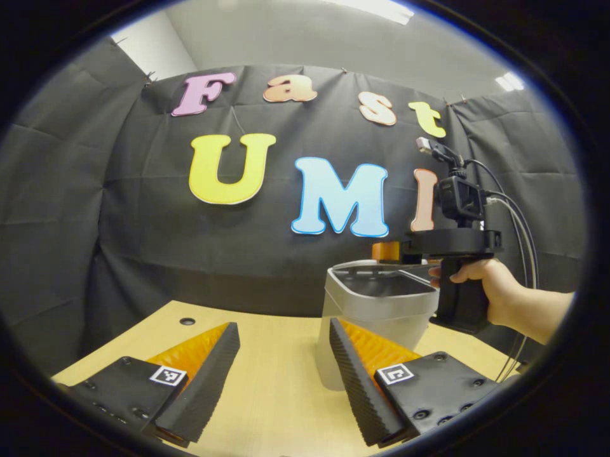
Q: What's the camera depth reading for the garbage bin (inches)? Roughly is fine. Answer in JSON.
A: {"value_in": 12}
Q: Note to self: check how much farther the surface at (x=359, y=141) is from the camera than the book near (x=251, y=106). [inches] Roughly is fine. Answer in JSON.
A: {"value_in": null}
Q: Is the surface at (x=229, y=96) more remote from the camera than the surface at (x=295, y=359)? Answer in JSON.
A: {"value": true}
